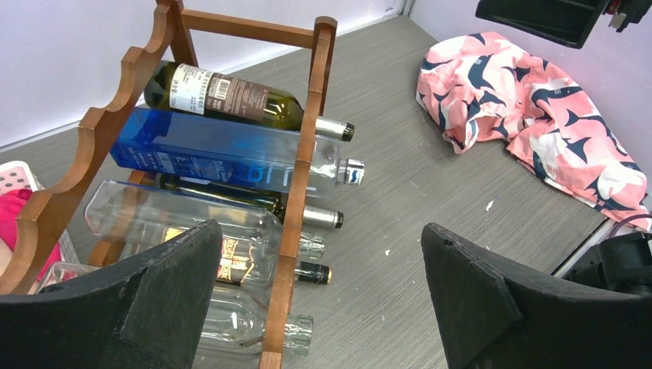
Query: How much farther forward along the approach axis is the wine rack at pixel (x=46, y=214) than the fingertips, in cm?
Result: 7.2 centimetres
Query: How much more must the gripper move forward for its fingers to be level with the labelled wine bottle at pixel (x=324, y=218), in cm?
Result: 22.0 centimetres
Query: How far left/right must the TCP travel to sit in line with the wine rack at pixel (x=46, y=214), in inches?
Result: Left by 8.9 inches
